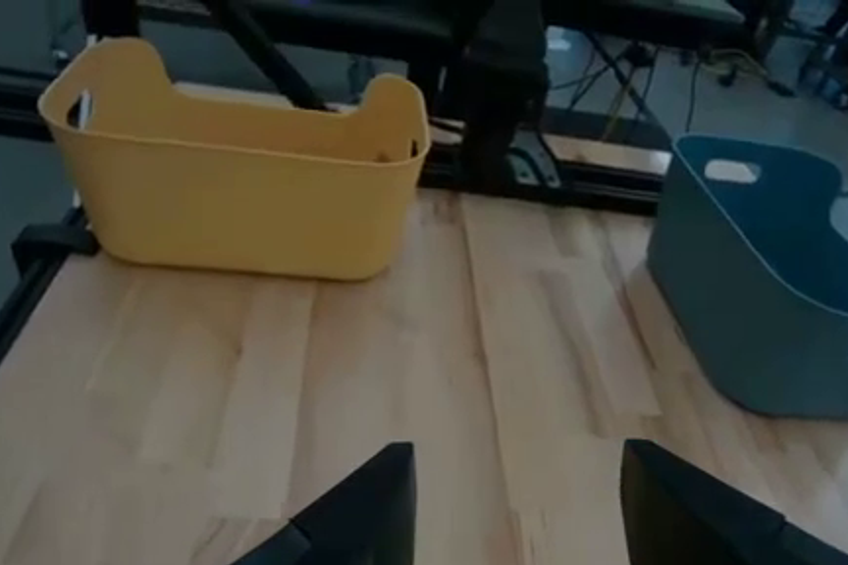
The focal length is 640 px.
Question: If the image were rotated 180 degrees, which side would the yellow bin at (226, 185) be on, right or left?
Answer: right

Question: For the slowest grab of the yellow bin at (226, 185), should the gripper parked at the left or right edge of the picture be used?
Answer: right

